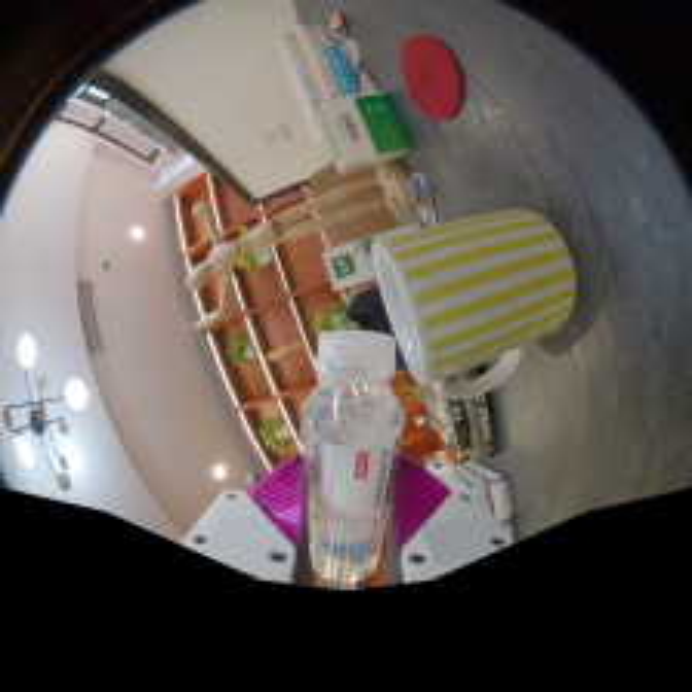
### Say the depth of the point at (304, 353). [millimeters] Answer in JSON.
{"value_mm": 2444}

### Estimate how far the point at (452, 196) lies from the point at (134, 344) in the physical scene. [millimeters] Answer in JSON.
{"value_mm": 2160}

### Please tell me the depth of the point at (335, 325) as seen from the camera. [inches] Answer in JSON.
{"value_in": 85.8}

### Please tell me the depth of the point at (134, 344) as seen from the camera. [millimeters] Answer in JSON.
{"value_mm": 1541}

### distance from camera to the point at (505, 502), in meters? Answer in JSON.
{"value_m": 0.248}

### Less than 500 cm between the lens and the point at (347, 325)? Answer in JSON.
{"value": true}

